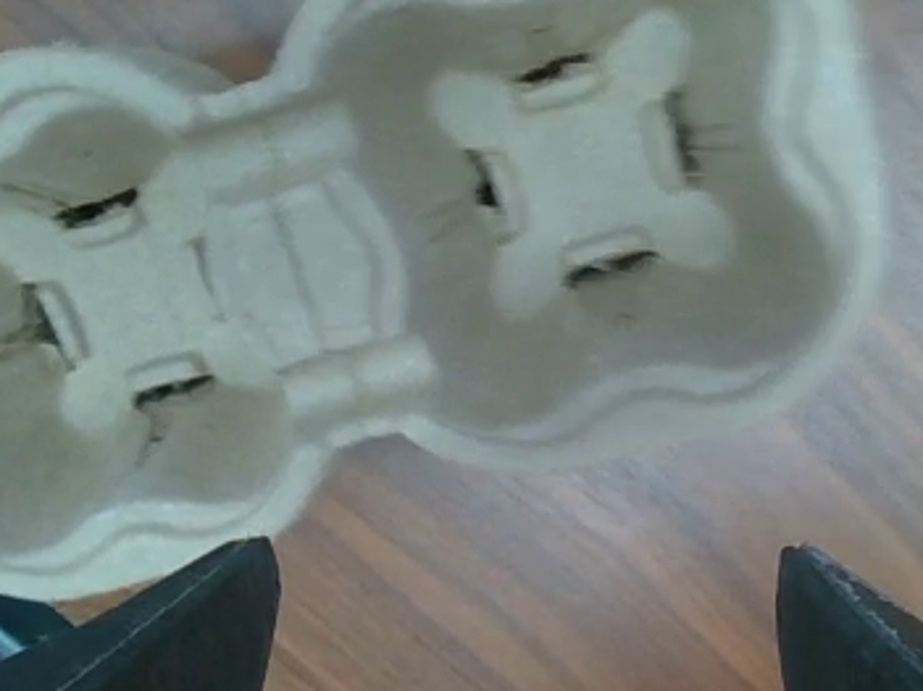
forward reach from the gripper tips to the pulp two-cup carrier:
0.066 m
the pulp two-cup carrier horizontal side vs hand:
left
